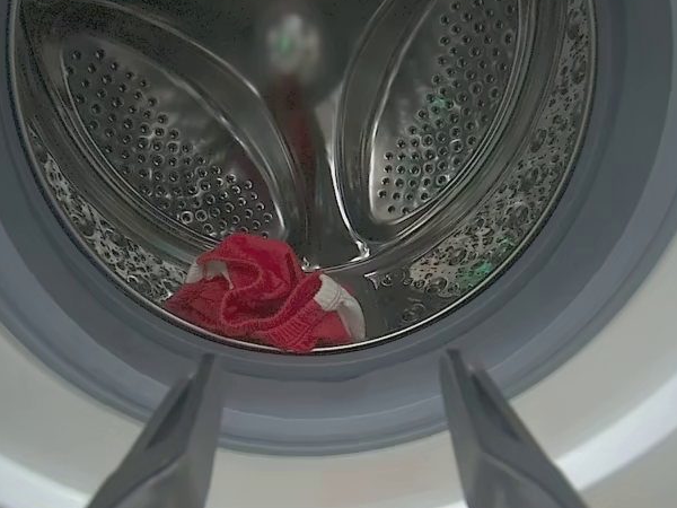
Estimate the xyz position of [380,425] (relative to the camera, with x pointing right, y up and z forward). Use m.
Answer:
(0.021, -0.083, 0.263)

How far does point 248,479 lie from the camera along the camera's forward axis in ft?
0.90

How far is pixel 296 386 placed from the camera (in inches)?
10.61

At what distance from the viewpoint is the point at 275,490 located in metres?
0.28

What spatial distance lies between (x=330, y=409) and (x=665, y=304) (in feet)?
0.52

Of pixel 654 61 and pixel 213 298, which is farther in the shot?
pixel 213 298

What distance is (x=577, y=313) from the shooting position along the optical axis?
0.805 feet

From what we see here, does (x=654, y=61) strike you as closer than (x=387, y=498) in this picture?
Yes

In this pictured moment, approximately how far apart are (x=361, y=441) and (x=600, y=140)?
17.7 centimetres

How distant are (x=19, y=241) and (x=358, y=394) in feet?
0.54

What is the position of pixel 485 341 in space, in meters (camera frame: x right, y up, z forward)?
(0.074, -0.044, 0.274)

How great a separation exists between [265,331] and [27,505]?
145mm

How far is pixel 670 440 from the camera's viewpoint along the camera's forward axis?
10.68 inches

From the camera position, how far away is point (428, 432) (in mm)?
273

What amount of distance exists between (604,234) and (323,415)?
150mm

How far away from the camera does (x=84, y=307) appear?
237mm

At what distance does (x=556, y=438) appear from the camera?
285 mm

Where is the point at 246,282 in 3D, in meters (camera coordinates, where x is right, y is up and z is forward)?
(-0.050, -0.016, 0.303)

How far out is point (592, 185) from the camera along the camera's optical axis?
9.92 inches

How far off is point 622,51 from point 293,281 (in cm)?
18.9
